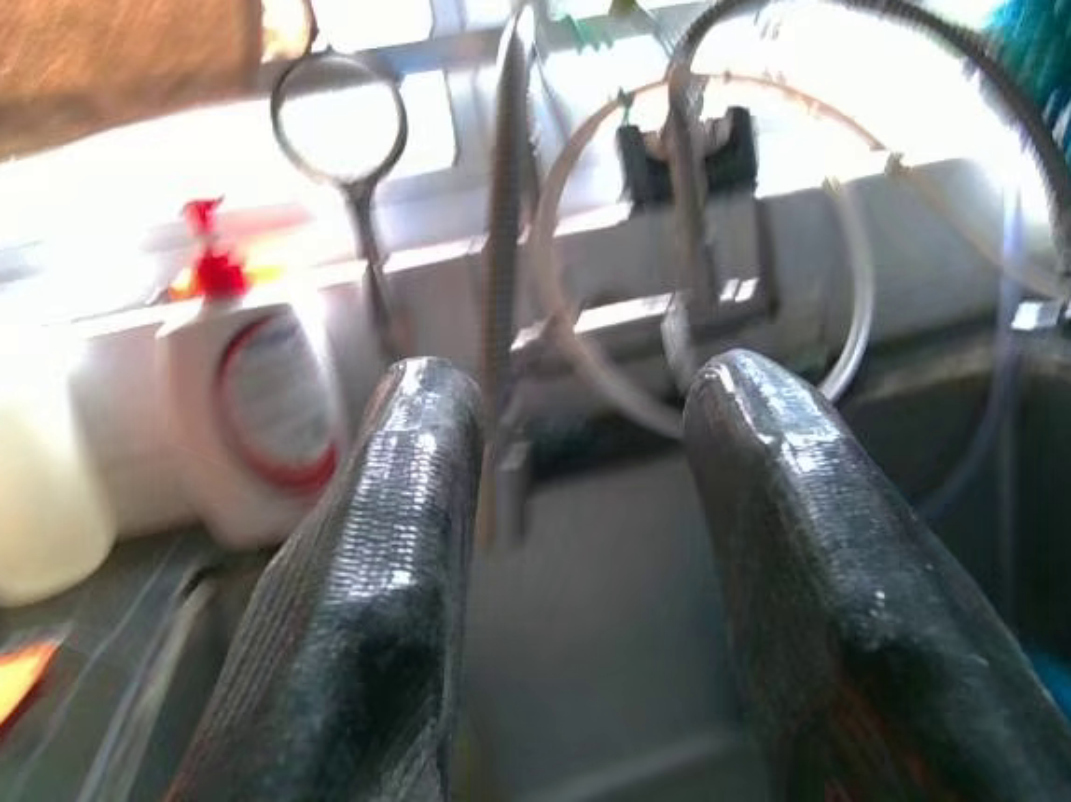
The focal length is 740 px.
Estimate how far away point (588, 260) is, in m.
0.48
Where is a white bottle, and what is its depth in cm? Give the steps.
Position in the image: (254, 401)
Edge pixels: (162, 389), (330, 352)
Span in the image = sqrt((330 - 162)**2 + (389 - 352)**2) = 172 px
Actual span ~ 9.0 cm
Depth = focal length * actual span / span in the image = 740 * 9.0 / 172 = 38.7 cm
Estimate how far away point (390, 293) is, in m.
0.45
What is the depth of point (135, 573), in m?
0.40
